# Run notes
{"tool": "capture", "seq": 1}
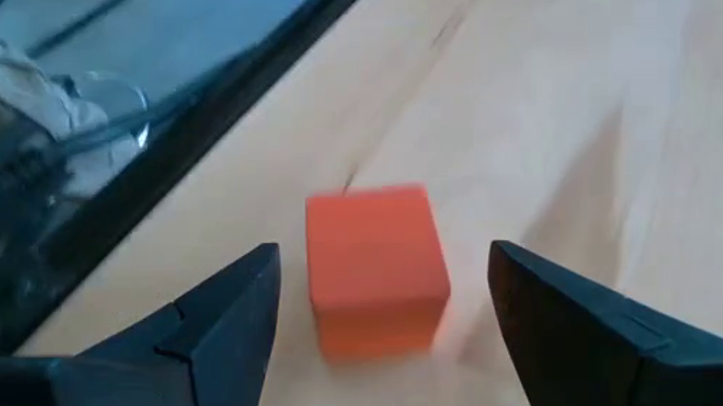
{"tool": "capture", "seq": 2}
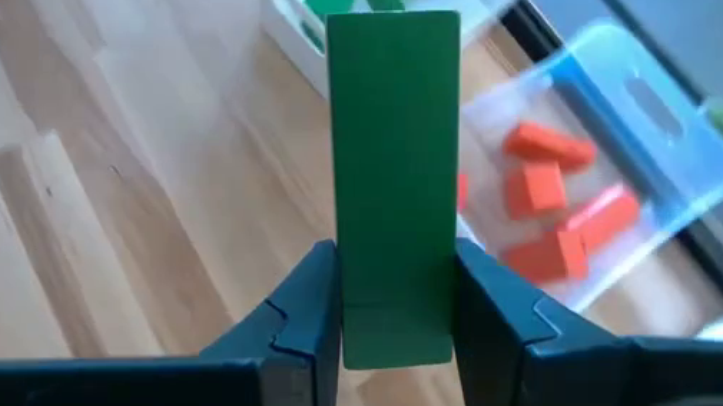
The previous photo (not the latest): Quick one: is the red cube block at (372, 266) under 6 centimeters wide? yep
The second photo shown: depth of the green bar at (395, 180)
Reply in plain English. The depth is 9.2 centimeters.
